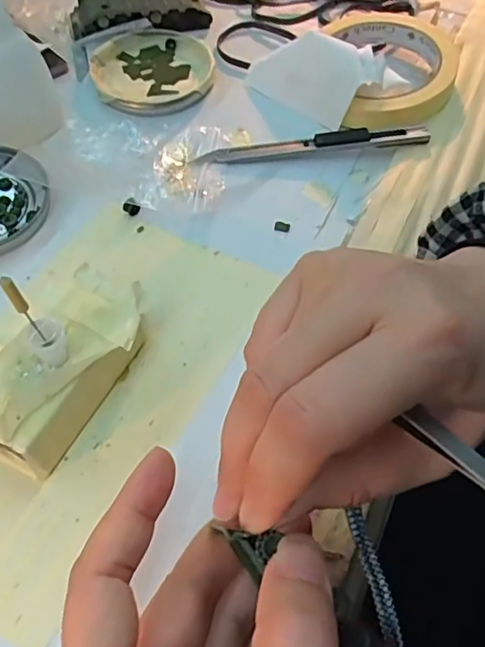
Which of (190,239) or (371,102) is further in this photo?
(371,102)

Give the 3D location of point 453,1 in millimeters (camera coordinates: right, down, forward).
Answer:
(164, -250, 434)

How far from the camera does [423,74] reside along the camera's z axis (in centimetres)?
38.8

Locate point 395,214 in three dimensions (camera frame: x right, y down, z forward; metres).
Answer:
(0.084, -0.060, 0.306)

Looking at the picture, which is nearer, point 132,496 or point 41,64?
point 132,496

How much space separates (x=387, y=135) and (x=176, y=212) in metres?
0.137

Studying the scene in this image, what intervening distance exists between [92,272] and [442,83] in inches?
9.64

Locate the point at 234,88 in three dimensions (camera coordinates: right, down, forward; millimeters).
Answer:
(-5, -158, 374)

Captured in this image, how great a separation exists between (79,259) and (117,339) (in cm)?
8.5

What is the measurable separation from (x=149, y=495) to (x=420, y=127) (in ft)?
0.880

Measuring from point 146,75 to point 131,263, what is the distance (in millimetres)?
161

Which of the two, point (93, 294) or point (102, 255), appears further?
point (102, 255)

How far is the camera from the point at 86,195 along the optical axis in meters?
0.312

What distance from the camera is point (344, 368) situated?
13.9 centimetres

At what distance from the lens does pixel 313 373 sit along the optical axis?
14.3 centimetres

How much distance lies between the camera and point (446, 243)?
249mm

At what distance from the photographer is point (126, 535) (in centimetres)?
17.1

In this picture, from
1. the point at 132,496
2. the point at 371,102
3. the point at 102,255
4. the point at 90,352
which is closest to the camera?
the point at 132,496

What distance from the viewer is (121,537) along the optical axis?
17.0 centimetres

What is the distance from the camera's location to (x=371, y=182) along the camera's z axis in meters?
0.325

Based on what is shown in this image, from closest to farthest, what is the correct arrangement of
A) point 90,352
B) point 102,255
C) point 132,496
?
point 132,496 < point 90,352 < point 102,255

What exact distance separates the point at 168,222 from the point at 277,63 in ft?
0.451

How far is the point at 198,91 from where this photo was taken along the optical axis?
359 mm
